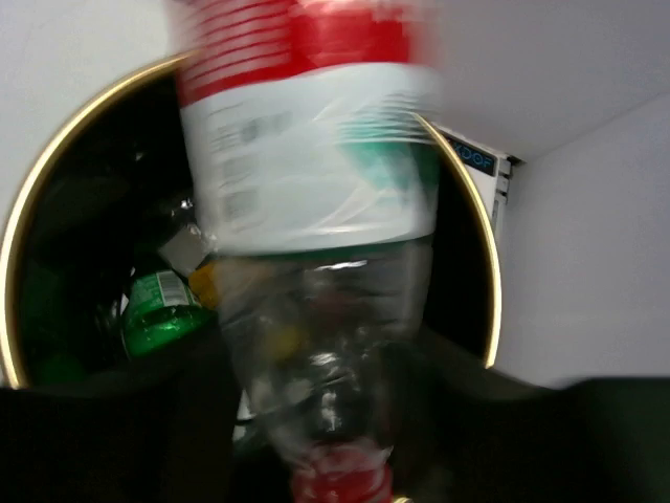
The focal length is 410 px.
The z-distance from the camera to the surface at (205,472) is 87 mm.
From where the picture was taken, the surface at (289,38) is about 99 mm away.
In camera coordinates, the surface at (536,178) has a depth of 593 mm.
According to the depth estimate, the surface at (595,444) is 32 mm from the camera.
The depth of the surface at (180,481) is 75 mm.
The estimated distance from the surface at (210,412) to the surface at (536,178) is 614 mm.
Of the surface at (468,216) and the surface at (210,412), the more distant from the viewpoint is the surface at (468,216).
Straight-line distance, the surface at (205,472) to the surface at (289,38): 101 mm.
